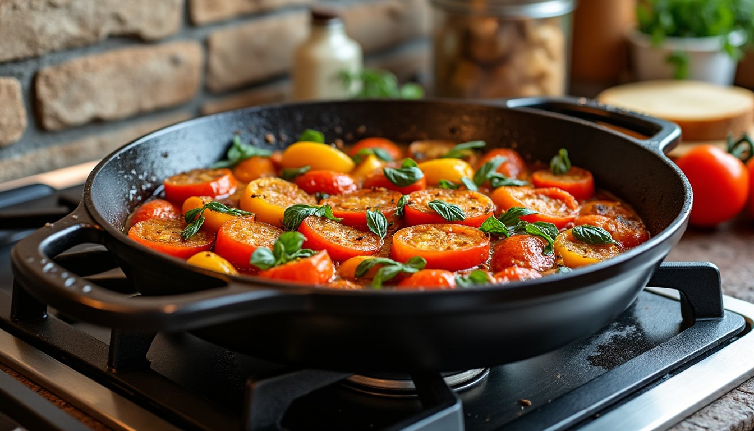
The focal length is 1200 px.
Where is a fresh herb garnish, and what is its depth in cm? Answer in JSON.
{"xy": [199, 216], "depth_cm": 71.0}
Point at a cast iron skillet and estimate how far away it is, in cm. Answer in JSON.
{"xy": [366, 310], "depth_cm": 55.1}
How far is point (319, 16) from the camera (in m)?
1.006
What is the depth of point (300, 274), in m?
0.614
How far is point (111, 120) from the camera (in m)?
0.950
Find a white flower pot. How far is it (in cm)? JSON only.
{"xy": [697, 54], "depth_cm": 112.3}
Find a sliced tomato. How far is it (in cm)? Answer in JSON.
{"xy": [442, 246], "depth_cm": 66.5}
